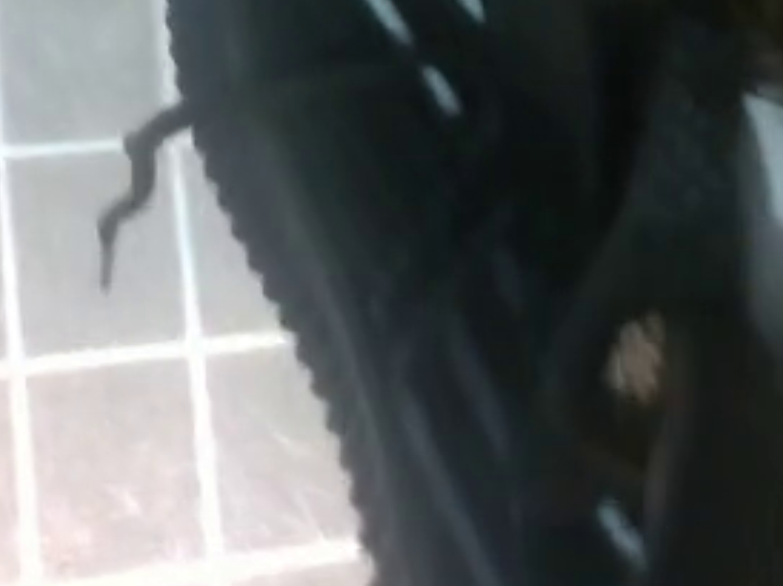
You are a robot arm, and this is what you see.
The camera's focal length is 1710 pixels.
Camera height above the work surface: 38.4 centimetres.
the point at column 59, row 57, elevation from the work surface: 0.0 centimetres.
